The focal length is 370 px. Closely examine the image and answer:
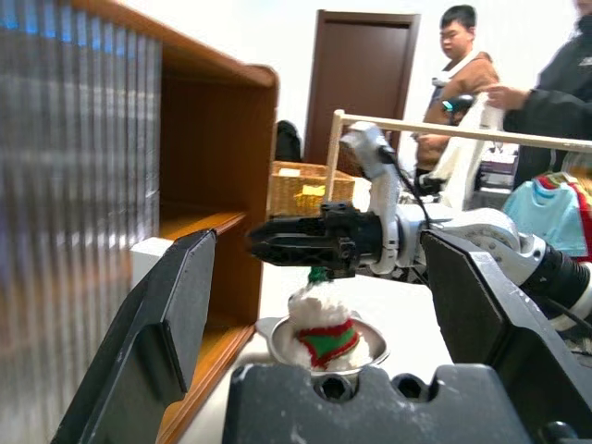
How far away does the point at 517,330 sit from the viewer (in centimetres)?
6.8

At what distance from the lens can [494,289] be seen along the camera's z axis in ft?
0.25

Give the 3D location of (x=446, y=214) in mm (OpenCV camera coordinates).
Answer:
(134, -10, 330)

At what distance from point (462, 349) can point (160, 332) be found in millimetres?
66

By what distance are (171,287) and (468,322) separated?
6.5 cm

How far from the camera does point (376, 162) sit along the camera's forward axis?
0.983 ft

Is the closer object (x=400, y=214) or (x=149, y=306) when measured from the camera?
(x=149, y=306)

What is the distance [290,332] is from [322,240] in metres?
0.12

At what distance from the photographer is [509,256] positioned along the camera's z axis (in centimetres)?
30.4

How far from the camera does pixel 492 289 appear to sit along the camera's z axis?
77 millimetres

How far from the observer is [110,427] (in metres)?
0.06

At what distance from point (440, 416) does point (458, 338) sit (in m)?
0.04

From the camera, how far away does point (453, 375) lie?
6.0cm

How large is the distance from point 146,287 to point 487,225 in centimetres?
29.6

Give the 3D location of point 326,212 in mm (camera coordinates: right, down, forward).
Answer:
(25, -11, 320)

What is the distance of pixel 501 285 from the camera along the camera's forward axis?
0.258 ft

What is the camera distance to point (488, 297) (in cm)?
7.6

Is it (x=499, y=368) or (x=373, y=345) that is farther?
(x=373, y=345)

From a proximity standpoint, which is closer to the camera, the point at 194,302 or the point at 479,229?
the point at 194,302

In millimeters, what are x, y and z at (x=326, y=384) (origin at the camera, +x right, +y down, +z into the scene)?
(5, 27, 63)

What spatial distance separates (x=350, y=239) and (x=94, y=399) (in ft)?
0.86
